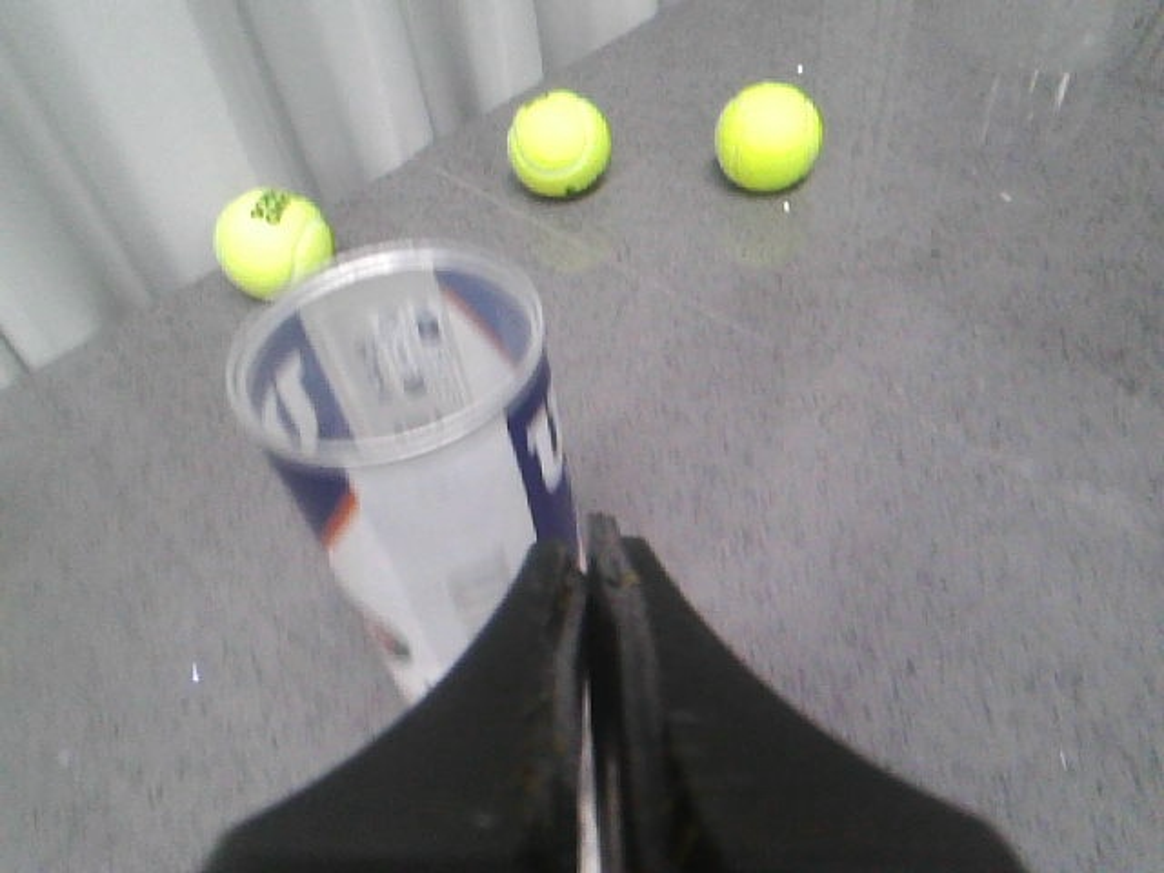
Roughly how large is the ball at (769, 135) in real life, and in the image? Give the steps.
True size ≈ 6.5 cm
Edges: (769, 82), (769, 191)
Size in pixels = 191 - 82 = 109 px
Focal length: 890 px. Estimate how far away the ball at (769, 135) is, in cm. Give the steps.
Distance = focal length · true size / size in pixels = 890 · 6.5 / 109 = 53.1 cm
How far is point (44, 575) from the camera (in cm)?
42.6
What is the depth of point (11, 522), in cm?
45.1
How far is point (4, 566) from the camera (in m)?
0.433
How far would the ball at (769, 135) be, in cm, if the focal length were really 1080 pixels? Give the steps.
Distance = focal length · true size / size in pixels = 1080 · 6.5 / 109 = 64.4 cm
